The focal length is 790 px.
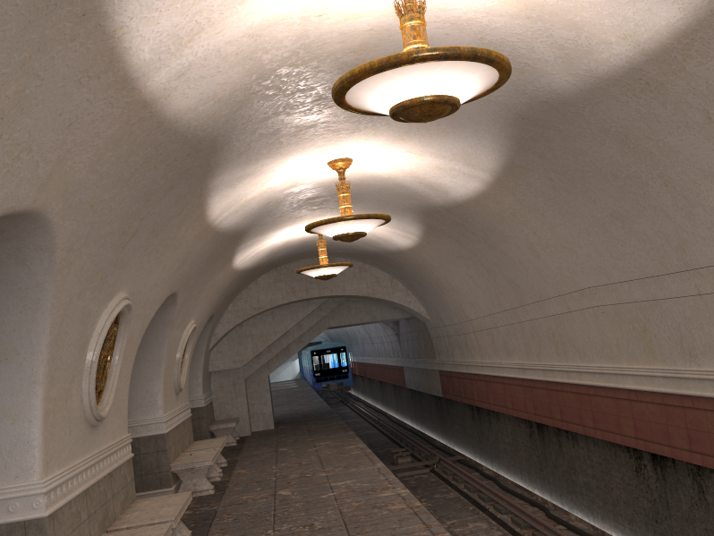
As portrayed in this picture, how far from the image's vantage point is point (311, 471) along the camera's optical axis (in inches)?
493

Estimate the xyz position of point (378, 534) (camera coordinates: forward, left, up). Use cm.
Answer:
(782, -21, -263)

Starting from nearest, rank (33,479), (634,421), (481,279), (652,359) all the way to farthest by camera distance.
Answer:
(33,479), (652,359), (634,421), (481,279)

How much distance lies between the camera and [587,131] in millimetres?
6632

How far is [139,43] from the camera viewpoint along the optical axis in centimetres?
410

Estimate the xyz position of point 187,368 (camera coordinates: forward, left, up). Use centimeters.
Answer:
(1387, 293, -173)

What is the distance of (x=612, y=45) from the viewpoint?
5.24 m

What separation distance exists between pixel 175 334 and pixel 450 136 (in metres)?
5.94

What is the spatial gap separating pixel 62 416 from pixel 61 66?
348cm

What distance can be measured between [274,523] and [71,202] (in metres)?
5.34

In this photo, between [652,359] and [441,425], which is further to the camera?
[441,425]

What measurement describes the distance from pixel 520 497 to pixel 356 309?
903cm

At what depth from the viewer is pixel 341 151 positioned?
880 centimetres

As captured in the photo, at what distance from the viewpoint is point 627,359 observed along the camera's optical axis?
8.75m

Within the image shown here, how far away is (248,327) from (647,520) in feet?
39.3

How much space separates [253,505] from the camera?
10.3m

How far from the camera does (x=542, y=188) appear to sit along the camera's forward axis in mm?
8323

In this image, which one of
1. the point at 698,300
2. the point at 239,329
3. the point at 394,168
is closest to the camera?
the point at 698,300

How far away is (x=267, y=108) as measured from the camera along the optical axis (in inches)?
255

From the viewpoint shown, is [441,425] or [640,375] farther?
[441,425]

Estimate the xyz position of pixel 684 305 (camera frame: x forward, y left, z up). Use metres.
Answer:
(7.25, -3.04, -0.35)

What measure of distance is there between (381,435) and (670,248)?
1951 centimetres

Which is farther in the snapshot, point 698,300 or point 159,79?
point 698,300
